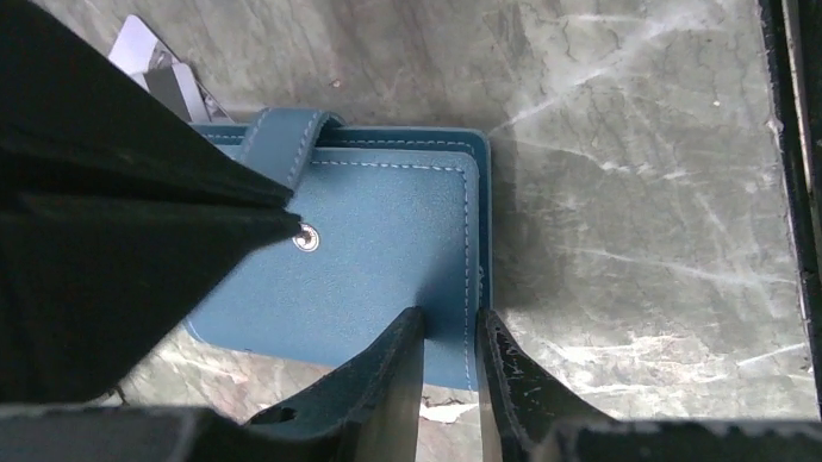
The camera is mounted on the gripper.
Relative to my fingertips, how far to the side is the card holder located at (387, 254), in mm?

Left: 18 millimetres.

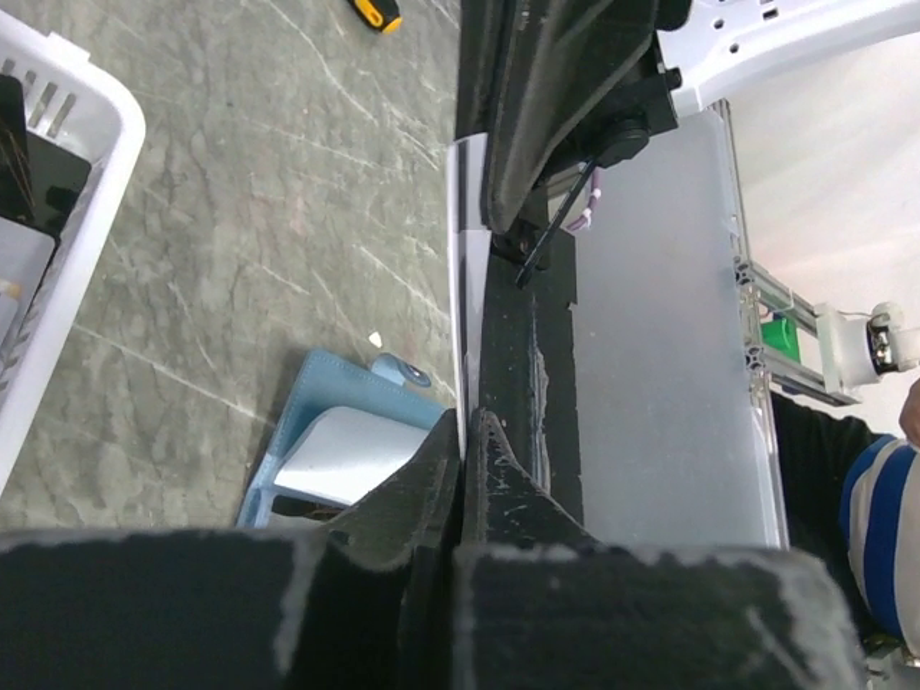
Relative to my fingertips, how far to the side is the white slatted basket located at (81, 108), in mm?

Left: 168 millimetres.

